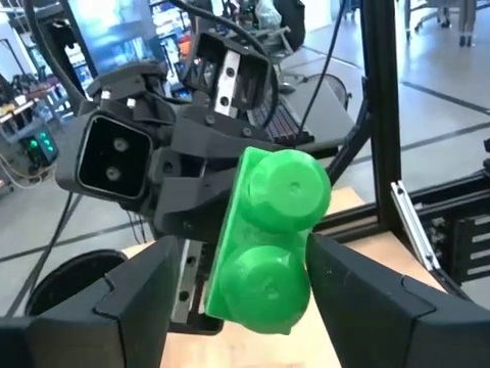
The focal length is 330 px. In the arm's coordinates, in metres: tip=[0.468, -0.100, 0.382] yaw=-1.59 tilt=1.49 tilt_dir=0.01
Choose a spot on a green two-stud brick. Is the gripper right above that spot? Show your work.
Green two-stud brick: pixel (268, 240)
Going straight down, the gripper lands at: (240, 245)
Gap right in the image ≈ 0.010 m
Gap up in the image ≈ 0.000 m
Image right, in the arm's axes = (cos(yaw), sin(yaw)) = (cos(-1.59), sin(-1.59)) = (-0.019, -1.000)
Image up, in the arm's axes = (-sin(yaw), cos(yaw)) = (1.000, -0.019)
Move = gap right * image right + gap up * image up = 0.010 * (-0.019, -1.000) + 0.000 * (1.000, -0.019) = (0.000, -0.010) m
Goal = tip + move = (0.468, -0.100) + (0.000, -0.010) = (0.468, -0.110) m
Length of the move = sqrt(0.000^2 + (-0.010)^2) = 0.010 m
Lined up (within 0.02 m)? 0.010 < 0.02, so yes
